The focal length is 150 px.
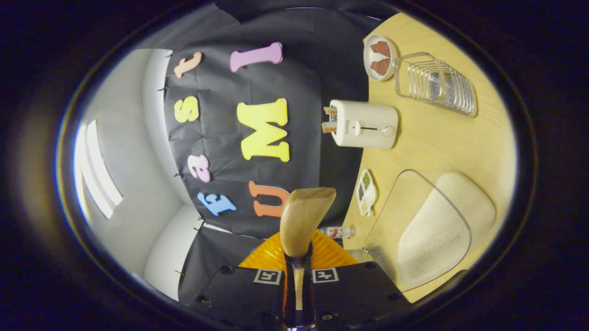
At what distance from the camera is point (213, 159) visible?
847 mm

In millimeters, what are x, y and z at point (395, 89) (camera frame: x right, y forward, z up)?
(304, 310, 272)

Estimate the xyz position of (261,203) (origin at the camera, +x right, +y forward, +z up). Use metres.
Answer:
(-0.218, 0.924, -0.256)

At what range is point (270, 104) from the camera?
64.6 cm

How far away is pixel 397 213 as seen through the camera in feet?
1.095

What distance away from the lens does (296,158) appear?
750mm

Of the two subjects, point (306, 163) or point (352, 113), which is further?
point (306, 163)

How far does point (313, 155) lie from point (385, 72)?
0.536 meters

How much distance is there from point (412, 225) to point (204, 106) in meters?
1.109

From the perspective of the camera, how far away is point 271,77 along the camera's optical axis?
0.570m

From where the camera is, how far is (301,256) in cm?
8.5

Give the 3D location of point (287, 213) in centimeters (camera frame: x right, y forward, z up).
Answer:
(-0.4, 8.2, -3.0)

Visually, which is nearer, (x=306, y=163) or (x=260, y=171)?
(x=306, y=163)

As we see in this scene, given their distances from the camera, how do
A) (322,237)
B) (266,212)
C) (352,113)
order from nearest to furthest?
(322,237), (352,113), (266,212)

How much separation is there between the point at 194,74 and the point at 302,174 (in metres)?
1.013

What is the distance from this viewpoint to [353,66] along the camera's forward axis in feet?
1.608

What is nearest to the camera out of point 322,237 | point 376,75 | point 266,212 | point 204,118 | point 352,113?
point 322,237

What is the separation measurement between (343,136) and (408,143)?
18.5cm

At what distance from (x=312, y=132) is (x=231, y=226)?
104.5 cm

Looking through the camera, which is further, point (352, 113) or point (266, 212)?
point (266, 212)

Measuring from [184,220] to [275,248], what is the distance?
95.18 inches

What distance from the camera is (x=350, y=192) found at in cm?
77.3

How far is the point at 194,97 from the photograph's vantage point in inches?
26.35
